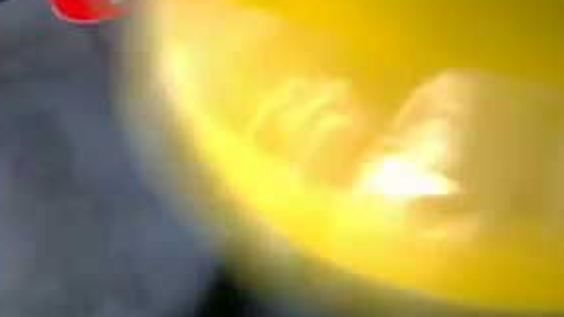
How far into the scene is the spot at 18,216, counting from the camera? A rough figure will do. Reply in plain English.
Roughly 33 cm.

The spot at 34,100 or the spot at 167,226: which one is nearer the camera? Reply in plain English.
That would be the spot at 167,226.

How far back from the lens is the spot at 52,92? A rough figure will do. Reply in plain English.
39 cm from the camera.

